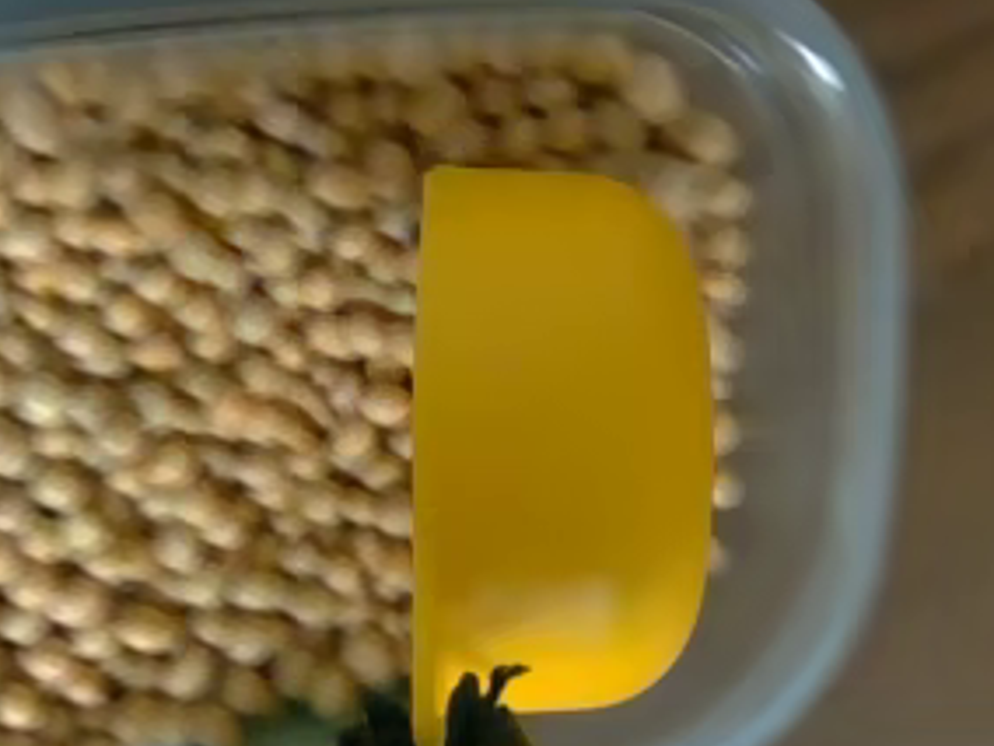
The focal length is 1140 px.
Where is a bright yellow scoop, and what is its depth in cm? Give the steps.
Position in the image: (561, 418)
Opposite edges: (563, 173), (563, 709)
Size in pixels = 709 - 173 = 536 px
True size ≈ 5.7 cm
Depth = focal length × true size / size in pixels = 1140 × 5.7 / 536 = 12.1 cm
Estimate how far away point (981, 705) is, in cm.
27.4
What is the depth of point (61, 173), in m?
0.136
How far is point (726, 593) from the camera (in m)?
0.166
